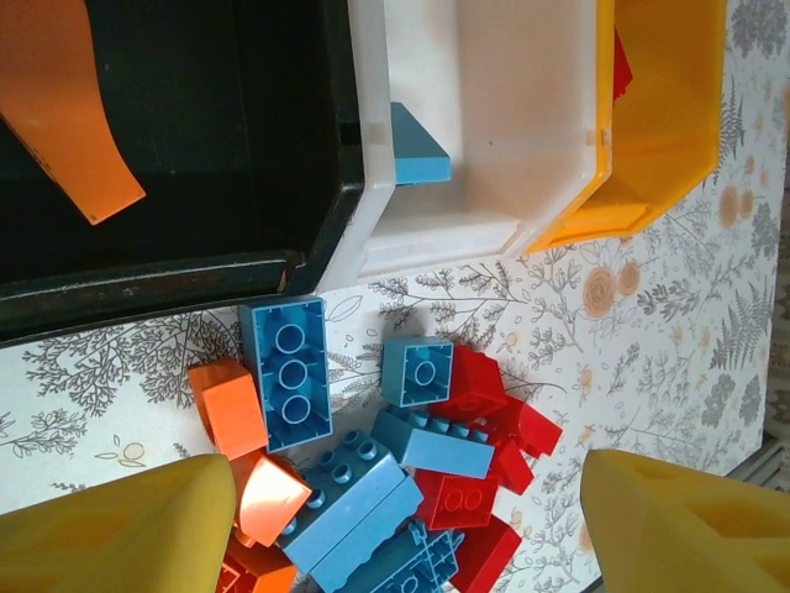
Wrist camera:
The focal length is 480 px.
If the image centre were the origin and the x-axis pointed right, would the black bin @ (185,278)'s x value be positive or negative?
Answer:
negative
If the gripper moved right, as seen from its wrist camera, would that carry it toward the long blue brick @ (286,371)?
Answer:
no
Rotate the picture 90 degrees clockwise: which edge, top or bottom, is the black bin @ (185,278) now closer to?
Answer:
top
